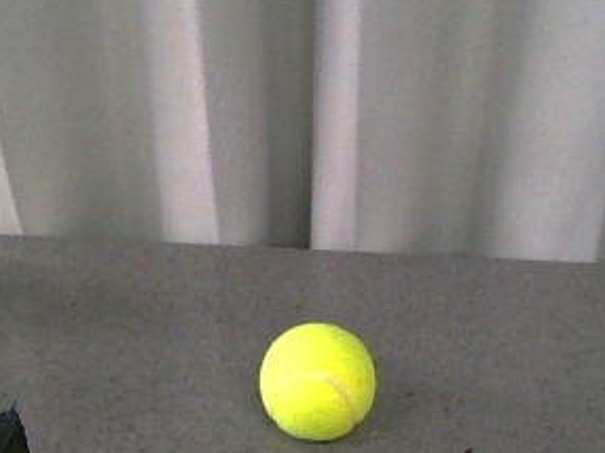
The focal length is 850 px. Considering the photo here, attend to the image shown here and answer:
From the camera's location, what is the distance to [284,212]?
72.6 centimetres

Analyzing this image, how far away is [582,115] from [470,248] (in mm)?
160

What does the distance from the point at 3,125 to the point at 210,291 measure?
0.679 feet

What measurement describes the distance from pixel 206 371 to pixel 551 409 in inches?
8.80

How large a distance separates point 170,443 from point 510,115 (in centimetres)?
36.1

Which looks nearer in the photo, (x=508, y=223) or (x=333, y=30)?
(x=333, y=30)

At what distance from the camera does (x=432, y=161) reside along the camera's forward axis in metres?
0.686

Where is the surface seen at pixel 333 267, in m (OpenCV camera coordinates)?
(0.025, 0.034, 0.682)

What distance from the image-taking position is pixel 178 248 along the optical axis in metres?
0.707

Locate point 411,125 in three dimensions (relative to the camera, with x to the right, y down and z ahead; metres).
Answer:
(0.084, -0.078, 0.658)

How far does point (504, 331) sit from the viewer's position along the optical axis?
60.5 centimetres

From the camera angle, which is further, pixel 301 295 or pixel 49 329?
pixel 301 295

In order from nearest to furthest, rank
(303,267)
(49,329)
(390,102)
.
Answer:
1. (49,329)
2. (390,102)
3. (303,267)

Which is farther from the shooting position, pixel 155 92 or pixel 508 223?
pixel 508 223

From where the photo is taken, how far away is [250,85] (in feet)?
2.126

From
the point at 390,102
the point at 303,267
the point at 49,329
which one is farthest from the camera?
the point at 303,267

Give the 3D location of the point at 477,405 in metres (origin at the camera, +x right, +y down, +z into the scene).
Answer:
(0.110, 0.113, 0.531)

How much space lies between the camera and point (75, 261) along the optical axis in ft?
2.253

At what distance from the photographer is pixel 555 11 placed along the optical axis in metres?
0.603

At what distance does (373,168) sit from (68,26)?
25.8cm

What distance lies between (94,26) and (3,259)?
202 millimetres

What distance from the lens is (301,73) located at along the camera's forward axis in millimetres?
666

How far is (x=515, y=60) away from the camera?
63.6cm
